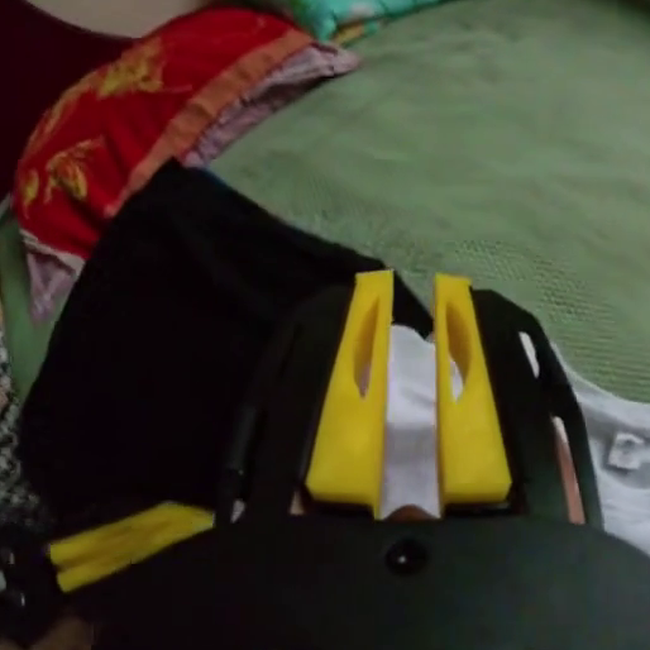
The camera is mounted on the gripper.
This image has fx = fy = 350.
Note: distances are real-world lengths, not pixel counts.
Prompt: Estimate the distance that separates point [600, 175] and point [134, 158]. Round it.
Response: That's roughly 69 cm.

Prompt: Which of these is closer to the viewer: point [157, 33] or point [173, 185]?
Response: Point [173, 185], it seems.

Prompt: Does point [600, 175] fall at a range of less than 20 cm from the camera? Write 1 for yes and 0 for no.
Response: 0

